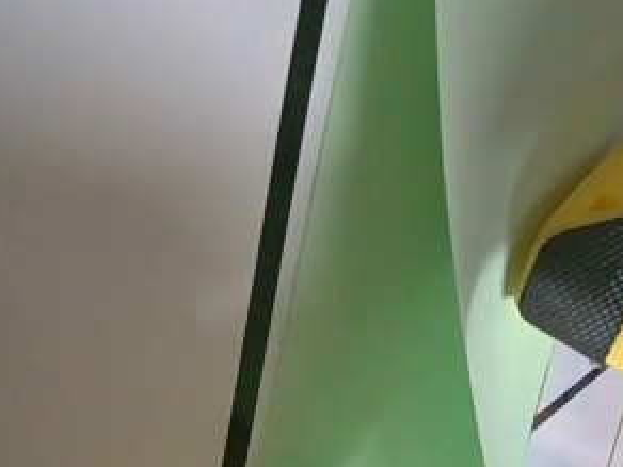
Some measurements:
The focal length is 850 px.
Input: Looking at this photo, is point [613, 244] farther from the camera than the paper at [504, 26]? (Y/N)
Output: Y.
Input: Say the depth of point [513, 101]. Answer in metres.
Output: 0.113m.
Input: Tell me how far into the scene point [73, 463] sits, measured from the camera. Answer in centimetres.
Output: 6.5cm.
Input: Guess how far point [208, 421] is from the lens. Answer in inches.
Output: 3.1in.
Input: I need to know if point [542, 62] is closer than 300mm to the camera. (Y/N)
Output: Y.
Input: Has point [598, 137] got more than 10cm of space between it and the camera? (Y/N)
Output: Y.
